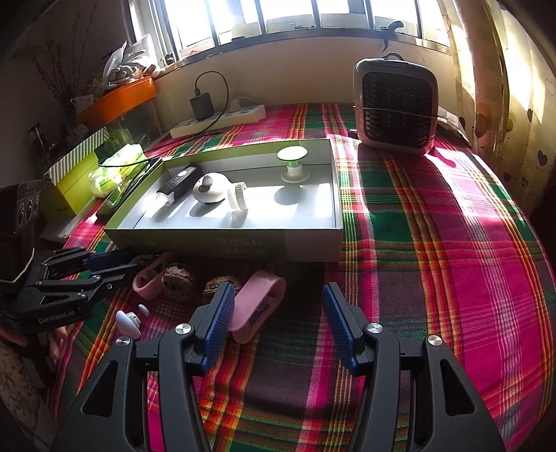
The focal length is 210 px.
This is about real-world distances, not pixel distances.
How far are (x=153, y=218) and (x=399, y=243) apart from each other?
270 mm

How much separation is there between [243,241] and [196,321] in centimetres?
7.5

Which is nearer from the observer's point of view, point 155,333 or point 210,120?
point 155,333

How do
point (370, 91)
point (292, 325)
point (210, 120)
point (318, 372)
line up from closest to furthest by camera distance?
point (318, 372) < point (292, 325) < point (370, 91) < point (210, 120)

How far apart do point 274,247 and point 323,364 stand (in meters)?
0.085

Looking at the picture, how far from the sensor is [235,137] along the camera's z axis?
371 millimetres

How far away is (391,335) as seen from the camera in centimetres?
6.8

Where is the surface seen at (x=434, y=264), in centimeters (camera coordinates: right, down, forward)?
(12.6, 2.5, 13.5)

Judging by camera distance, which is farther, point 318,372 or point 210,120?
point 210,120

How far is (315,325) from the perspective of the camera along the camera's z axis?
12.6cm

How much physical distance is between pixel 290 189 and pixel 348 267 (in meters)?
0.109

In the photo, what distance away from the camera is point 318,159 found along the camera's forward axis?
0.803 feet

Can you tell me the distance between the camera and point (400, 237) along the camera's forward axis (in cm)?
16.0

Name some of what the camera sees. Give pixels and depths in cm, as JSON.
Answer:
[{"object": "pink clip", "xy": [255, 309], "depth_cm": 11.9}, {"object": "power strip", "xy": [222, 118], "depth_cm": 43.3}, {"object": "small fan", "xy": [396, 104], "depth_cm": 20.2}]

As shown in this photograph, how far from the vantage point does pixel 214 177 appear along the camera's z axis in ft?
0.762

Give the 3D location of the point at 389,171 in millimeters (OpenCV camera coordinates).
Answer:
(137, -74, 226)

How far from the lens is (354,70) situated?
21.0 centimetres

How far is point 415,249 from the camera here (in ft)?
0.489
